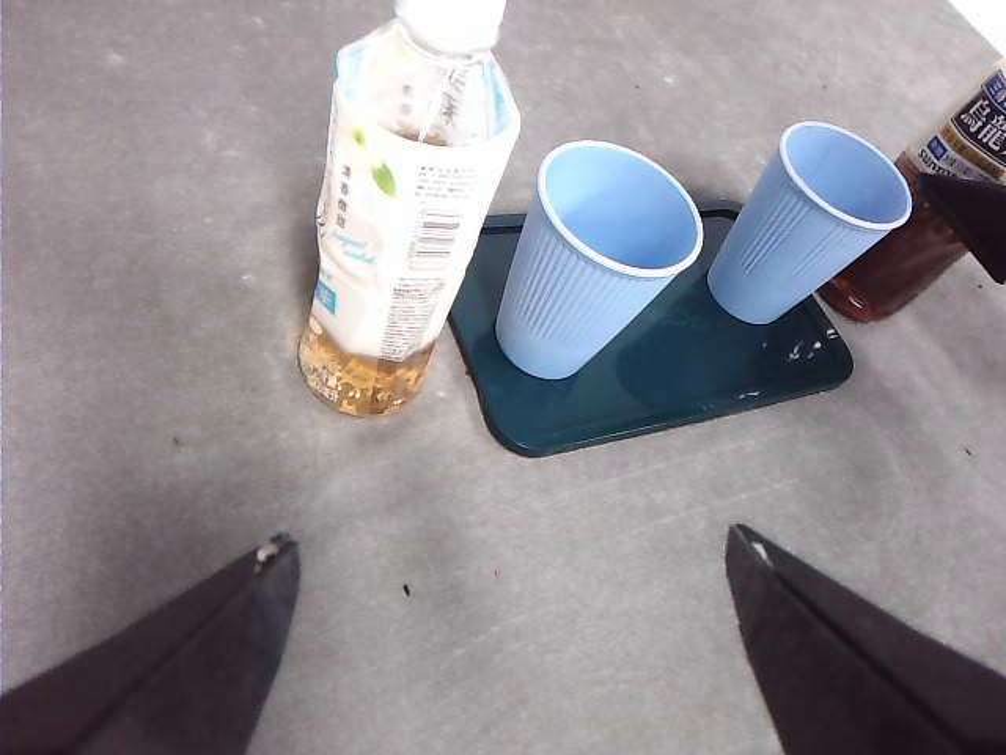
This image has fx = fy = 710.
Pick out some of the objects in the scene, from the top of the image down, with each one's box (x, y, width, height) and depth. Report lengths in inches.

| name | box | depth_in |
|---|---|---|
| plastic tea bottle | [299, 0, 220, 415] | 9.0 |
| plastic tea bottle | [819, 60, 187, 261] | 15.7 |
| light blue cup | [707, 121, 205, 203] | 17.6 |
| light blue cup | [495, 142, 208, 237] | 14.9 |
| dark green tray | [450, 204, 404, 252] | 17.2 |

